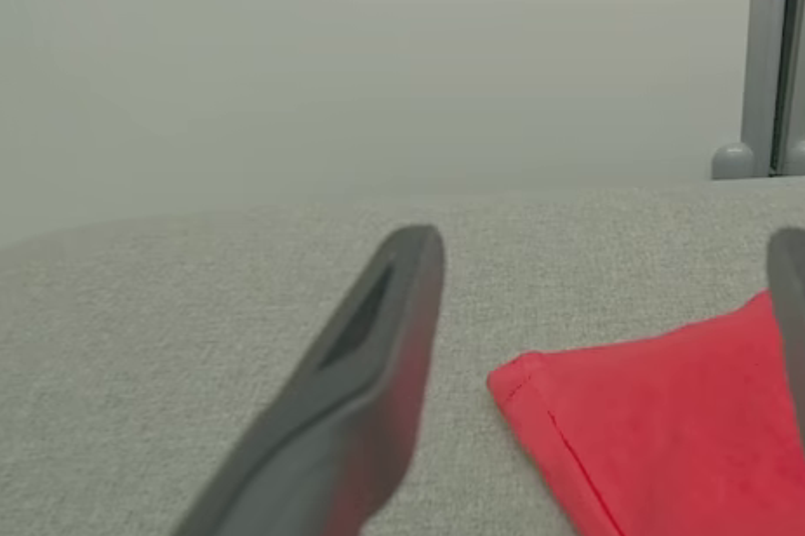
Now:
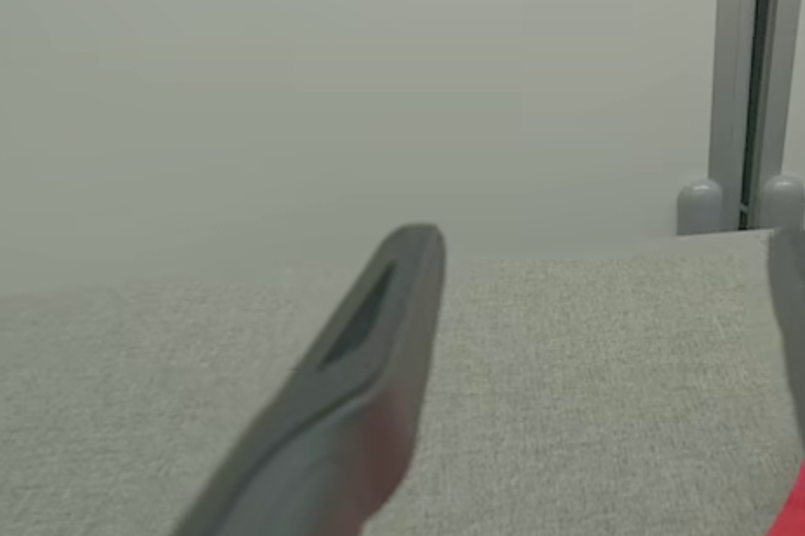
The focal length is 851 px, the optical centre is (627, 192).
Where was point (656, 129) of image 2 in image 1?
[694, 95]
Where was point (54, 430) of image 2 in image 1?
[216, 307]
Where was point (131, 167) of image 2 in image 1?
[227, 121]
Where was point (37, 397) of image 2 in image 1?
[197, 285]
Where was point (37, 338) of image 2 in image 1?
[187, 245]
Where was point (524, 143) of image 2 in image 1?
[575, 105]
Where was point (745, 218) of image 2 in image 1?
[774, 170]
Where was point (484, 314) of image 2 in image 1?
[551, 231]
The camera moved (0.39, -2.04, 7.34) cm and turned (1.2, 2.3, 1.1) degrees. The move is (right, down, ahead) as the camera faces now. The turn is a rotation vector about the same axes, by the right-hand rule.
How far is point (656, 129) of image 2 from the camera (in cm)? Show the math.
In image 1: (694, 95)
Lens distortion: small
Corrected for the turn = (694, 95) rotated by (-1.2, -2.3, -1.1) degrees = (658, 112)
Parallax in y = 112 - 129 = -17 px
Pixels from centre = 112 - 192 = -80 px
Depth = (focal length * move down - pixels from centre * move ahead) / parallax = (851 * (-2.04) - (-80) * 7.34) / (-17) = (-1736.04 - (-587.2)) / (-17) = -1148.84 / (-17) = 67.6 cm
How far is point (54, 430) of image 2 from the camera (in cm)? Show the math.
In image 1: (216, 307)
Lens distortion: too large to triangulate
Estimated depth: about 28.9 cm
